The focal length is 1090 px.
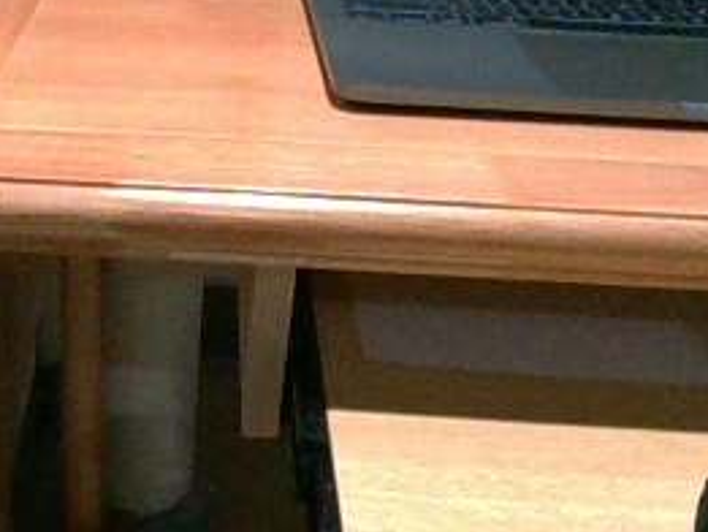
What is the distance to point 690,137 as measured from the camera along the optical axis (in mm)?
430

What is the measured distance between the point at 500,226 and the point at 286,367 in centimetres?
10.7

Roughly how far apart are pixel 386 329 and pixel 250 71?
12.0cm

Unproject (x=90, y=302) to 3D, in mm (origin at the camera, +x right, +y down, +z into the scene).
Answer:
(-223, 31, 898)

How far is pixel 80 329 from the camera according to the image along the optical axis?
0.910 m

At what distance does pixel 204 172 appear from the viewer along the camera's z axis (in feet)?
1.166

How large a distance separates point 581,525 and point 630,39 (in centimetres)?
24.6

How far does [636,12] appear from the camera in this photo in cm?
55.1

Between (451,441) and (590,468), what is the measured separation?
1.78 inches

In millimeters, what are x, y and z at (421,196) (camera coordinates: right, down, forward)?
(20, -22, 355)

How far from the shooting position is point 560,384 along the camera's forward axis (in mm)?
416

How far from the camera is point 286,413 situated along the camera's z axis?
435mm

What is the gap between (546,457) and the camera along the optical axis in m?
0.377

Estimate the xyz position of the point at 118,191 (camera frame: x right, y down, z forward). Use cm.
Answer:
(-7.5, -2.4, 34.0)

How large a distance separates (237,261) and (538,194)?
10.0 cm

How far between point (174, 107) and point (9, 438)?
6.16 inches

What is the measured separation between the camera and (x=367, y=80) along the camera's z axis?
42.1 cm

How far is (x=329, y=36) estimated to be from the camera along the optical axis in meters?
0.468
